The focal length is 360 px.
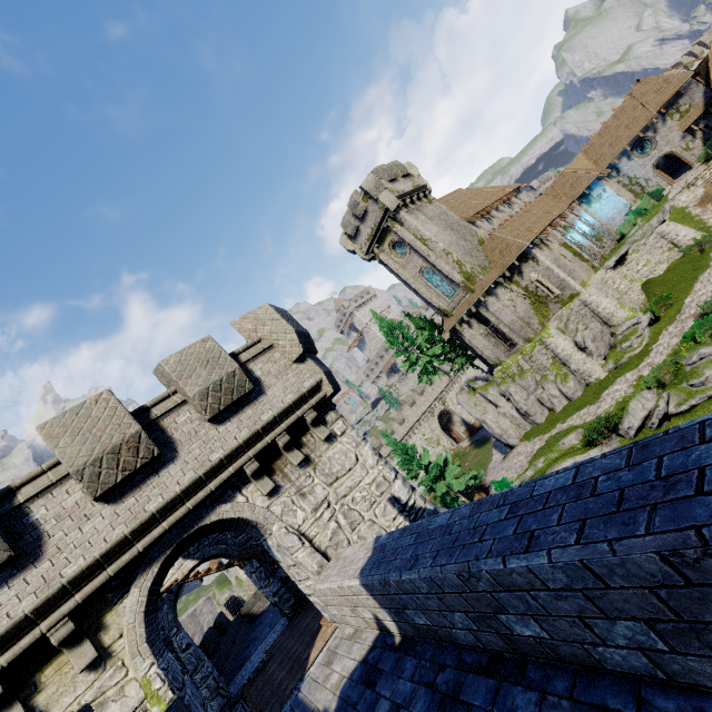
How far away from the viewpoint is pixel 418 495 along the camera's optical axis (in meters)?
9.81

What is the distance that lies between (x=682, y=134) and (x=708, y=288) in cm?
2079

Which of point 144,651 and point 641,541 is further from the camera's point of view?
point 144,651

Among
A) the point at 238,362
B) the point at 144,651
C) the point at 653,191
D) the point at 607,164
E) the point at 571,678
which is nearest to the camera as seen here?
the point at 571,678

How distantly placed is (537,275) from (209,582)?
8494 centimetres

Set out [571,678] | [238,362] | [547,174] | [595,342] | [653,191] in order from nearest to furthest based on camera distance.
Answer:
[571,678]
[238,362]
[595,342]
[653,191]
[547,174]

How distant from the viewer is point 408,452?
3059cm

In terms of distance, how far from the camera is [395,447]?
1204 inches

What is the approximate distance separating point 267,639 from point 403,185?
3411 centimetres

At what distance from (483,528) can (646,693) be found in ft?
4.55

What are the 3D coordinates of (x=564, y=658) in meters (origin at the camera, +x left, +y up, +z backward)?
(-1.66, -2.41, -2.84)

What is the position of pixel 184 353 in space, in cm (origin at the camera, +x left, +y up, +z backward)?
(417, 7, -864)

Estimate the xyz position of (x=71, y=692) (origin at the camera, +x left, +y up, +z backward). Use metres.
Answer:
(4.67, -5.53, -5.85)

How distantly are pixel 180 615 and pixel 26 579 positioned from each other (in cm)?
8079

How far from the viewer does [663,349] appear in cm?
2238

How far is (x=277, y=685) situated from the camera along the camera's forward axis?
941 centimetres

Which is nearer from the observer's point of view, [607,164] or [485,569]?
[485,569]

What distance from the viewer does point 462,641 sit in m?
3.96

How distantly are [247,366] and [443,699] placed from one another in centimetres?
774

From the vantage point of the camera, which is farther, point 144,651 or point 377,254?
point 377,254

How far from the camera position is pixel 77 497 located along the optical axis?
6859mm

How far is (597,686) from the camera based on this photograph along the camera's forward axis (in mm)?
2584

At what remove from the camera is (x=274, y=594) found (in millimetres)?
13891
